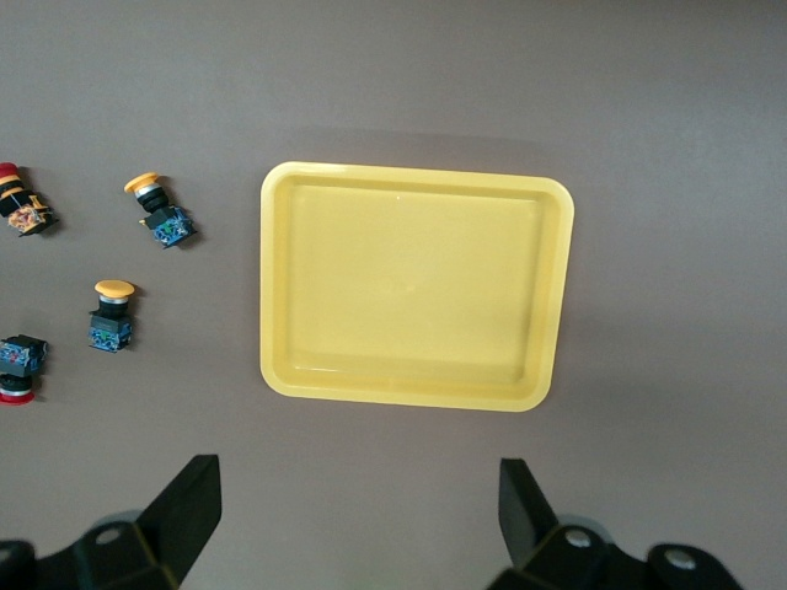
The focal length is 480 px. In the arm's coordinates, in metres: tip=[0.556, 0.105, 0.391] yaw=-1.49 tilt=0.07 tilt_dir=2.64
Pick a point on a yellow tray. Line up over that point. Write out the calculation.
Yellow tray: at (413, 282)
Going straight down, the gripper lands at: (397, 289)
Offset right in the image ≈ 0.020 m
Offset up in the image ≈ 0.008 m
Image right, in the arm's axes = (cos(yaw), sin(yaw)) = (cos(-1.49), sin(-1.49)) = (0.081, -0.997)
Image up, in the arm's axes = (-sin(yaw), cos(yaw)) = (0.997, 0.081)
Move = offset right · image right + offset up · image up = 0.020 · (0.081, -0.997) + 0.008 · (0.997, 0.081) = (0.010, -0.019) m
New position = tip + move = (0.556, 0.105) + (0.010, -0.019) = (0.566, 0.086) m
Distance to move = √(0.010² + (-0.019)²) = 0.021 m
Lined up to begin with (within 0.02 m)? 0.021 ≥ 0.02, so no
